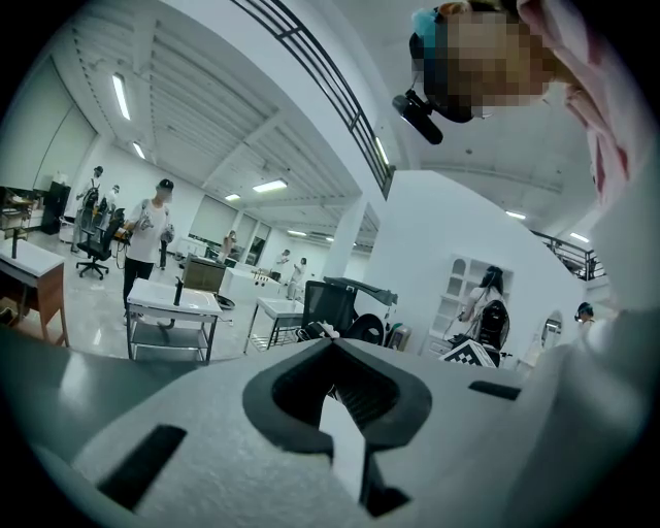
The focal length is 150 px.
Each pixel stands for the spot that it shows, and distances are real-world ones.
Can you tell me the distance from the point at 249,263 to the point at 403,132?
595.7cm

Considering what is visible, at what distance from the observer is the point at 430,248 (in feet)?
7.437

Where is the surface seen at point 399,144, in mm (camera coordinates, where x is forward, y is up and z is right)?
(3411, 3212, 1888)

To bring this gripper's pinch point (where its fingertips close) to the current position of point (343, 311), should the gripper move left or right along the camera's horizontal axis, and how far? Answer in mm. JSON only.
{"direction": "right", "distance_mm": 112}

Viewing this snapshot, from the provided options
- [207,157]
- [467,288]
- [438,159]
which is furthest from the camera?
[438,159]

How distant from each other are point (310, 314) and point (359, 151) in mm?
2186

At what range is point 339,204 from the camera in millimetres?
3003

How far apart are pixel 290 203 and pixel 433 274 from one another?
3.711m

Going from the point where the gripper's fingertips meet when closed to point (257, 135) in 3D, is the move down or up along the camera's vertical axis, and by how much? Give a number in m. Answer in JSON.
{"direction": "up", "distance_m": 1.707}

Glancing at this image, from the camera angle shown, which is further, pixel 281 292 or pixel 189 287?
pixel 281 292

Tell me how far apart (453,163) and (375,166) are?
3914 mm

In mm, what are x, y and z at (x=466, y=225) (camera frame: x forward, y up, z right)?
(2010, 610, 2223)

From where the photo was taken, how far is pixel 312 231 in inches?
195.67

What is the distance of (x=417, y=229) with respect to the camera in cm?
248.0

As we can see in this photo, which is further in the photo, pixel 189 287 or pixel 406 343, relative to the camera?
pixel 189 287

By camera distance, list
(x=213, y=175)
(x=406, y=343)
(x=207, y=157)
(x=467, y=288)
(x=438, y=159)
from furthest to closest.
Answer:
(x=438, y=159)
(x=213, y=175)
(x=207, y=157)
(x=406, y=343)
(x=467, y=288)

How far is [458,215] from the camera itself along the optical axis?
6.968ft

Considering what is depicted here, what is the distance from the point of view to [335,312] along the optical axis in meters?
1.263

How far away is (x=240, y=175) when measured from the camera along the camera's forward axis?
126.52 inches

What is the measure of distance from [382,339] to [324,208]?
3.375 metres

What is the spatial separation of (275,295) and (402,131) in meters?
5.700

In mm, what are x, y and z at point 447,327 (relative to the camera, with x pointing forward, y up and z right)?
(1709, -875, 1574)

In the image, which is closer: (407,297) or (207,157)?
(407,297)

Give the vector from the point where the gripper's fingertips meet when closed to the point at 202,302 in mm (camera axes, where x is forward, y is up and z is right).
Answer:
(932, -276, -1055)

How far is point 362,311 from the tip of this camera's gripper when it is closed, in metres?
1.275

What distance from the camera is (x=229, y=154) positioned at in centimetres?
221.2

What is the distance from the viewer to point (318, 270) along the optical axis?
481.8 centimetres
